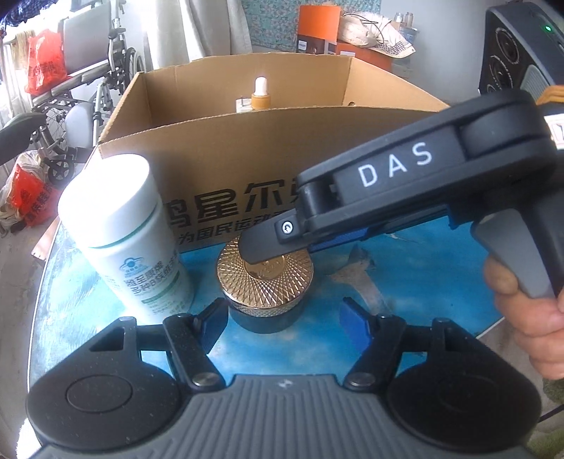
Question: What's the depth to pixel <65, 256>? Tell me briefly.
Answer: Pixel <65, 256> appears at a camera distance of 0.20 m.

Question: Compare the depth of the white bottle @ <123, 240> and the cardboard box @ <247, 159>; which is closer to the camera? Use a full sentence.
Answer: Of the white bottle @ <123, 240> and the cardboard box @ <247, 159>, the one in front from the camera's view is the white bottle.

Question: What's farther from the viewpoint: the wheelchair @ <88, 71> or the gold patterned lid @ <264, 279>? Use a full sentence.
Answer: Given the wheelchair @ <88, 71> and the gold patterned lid @ <264, 279>, the farther one from the lens is the wheelchair.

Question: Compare the depth of pixel <85, 295> and pixel <127, 342>. Which is farther? Use a full sentence.
Answer: When pixel <85, 295> and pixel <127, 342> are compared by camera distance, the farther is pixel <85, 295>.

